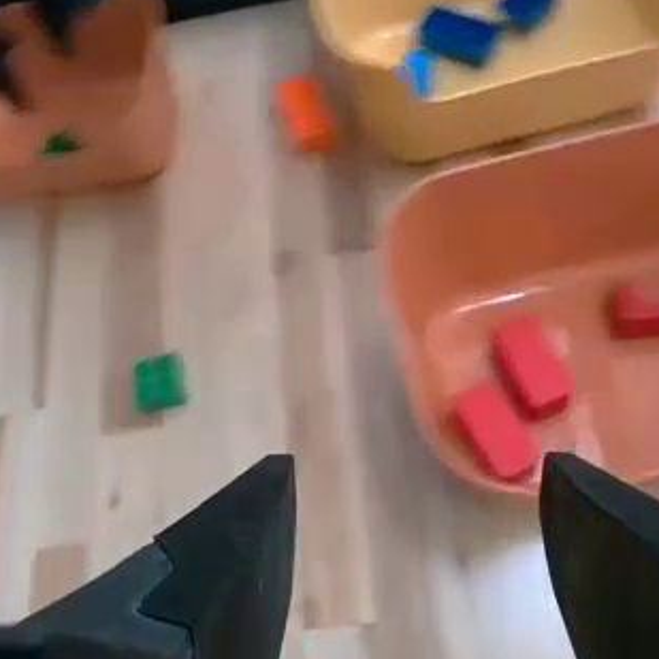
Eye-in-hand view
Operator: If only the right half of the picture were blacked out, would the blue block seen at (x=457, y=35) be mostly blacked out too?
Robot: yes
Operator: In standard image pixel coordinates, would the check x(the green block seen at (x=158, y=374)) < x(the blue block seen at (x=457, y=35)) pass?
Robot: yes
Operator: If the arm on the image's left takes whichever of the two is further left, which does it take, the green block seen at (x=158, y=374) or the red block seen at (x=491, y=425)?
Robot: the green block
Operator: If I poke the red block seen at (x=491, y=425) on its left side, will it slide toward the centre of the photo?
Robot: no
